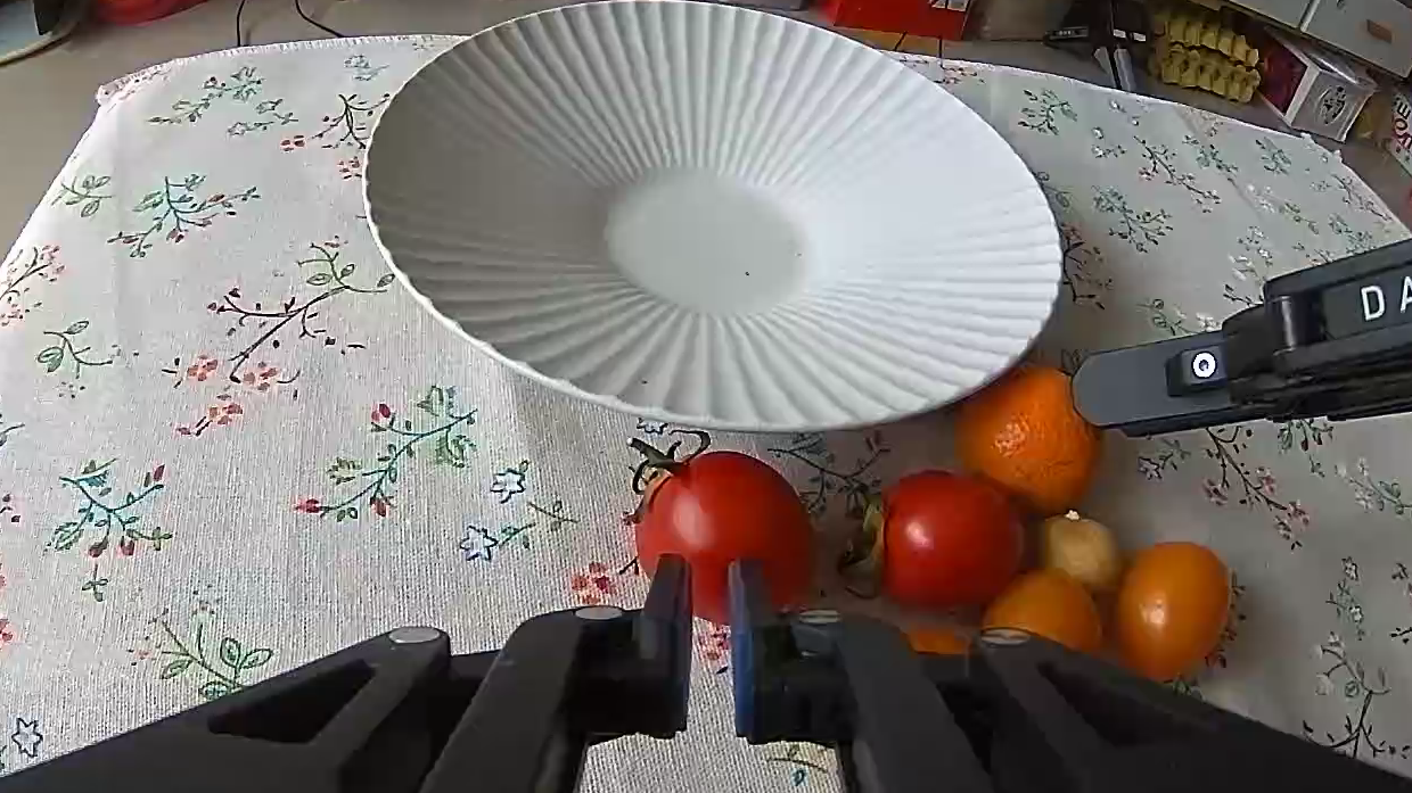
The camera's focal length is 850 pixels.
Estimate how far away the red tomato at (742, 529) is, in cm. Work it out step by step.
Real size ~ 3.6 cm
Endpoints: (637, 559), (806, 512)
Apparent size = sqrt((806 - 637)**2 + (559 - 512)**2) = 175 px
Distance from the camera = focal length * real size / apparent size = 850 * 3.6 / 175 = 17.5 cm
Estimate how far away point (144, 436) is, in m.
0.194
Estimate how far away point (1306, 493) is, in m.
0.252
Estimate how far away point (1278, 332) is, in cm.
12.2
